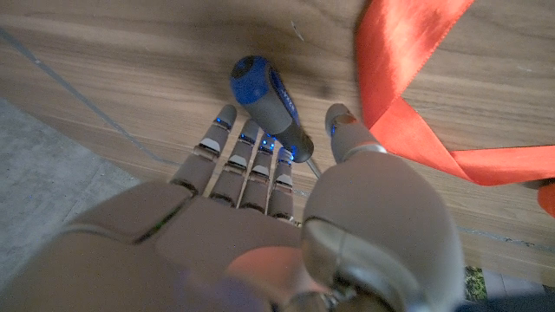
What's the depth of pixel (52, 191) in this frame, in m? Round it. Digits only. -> 0.45
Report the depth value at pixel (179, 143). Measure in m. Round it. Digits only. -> 0.25
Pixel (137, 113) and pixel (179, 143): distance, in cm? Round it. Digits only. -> 5
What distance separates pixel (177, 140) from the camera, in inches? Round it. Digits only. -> 10
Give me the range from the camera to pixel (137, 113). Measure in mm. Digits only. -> 213
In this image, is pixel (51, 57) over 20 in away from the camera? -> no
